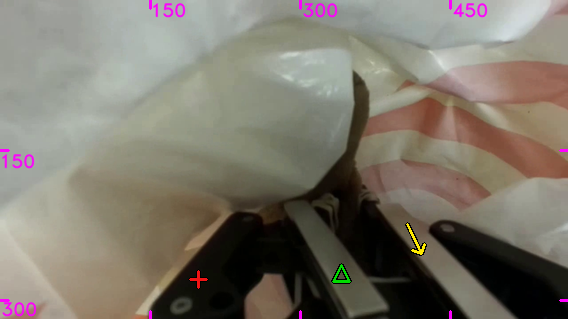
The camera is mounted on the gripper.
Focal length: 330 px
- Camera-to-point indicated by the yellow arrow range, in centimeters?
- The image puts the point indicated by the yellow arrow at a depth of 9.3 cm.
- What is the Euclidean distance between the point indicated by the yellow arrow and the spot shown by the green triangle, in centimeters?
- Taking depth into account, the point indicated by the yellow arrow and the spot shown by the green triangle are 2.5 cm apart.
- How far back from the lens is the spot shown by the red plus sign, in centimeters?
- The spot shown by the red plus sign appears at a camera distance of 8.9 cm.
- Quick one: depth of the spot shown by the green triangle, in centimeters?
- In this image, the depth of the spot shown by the green triangle is roughly 8.6 cm.
